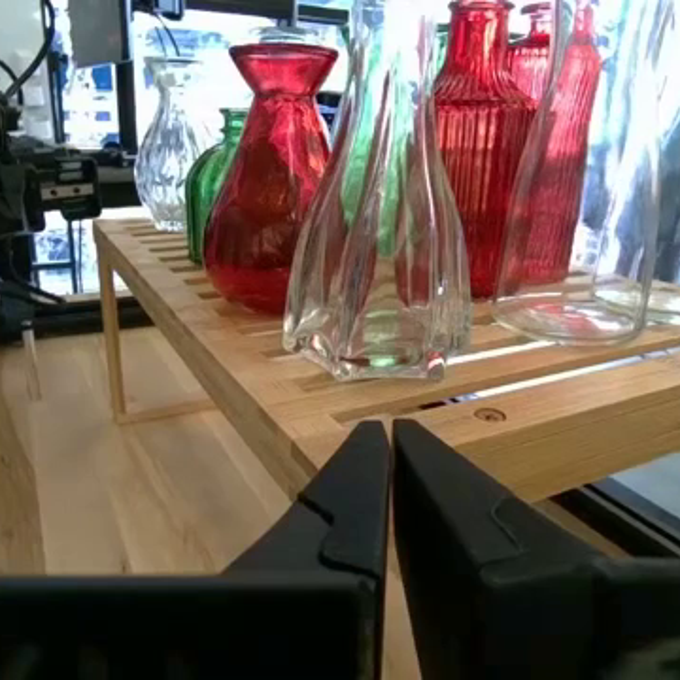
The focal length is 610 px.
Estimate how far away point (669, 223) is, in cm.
25.7
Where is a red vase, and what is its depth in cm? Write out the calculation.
Location: (278, 163)
Edges: (251, 308), (288, 45)
Size in the image = √((288 − 251)² + (308 − 45)²) = 266 px
True size ≈ 10.2 cm
Depth = focal length × true size / size in the image = 610 × 10.2 / 266 = 23.4 cm
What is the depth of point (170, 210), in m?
0.415
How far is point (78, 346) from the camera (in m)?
0.665
